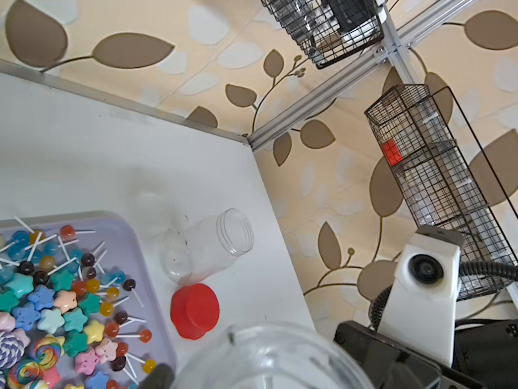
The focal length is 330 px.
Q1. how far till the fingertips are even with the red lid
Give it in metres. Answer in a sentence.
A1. Measured along the approach axis, the fingertips are short of the red lid by 0.288 m.

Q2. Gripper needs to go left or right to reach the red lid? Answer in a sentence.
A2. In the photo, the red lid is found to the left of the gripper.

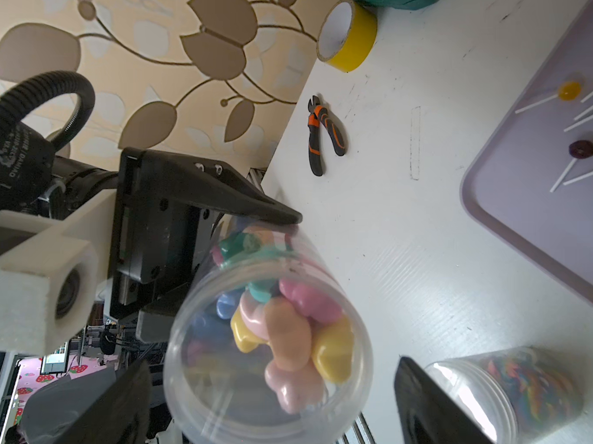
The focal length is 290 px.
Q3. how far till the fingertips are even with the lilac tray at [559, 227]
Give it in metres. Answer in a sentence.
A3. Measured along the approach axis, the fingertips are short of the lilac tray by 0.144 m.

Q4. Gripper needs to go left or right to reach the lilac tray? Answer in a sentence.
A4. In the photo, the lilac tray is found to the right of the gripper.

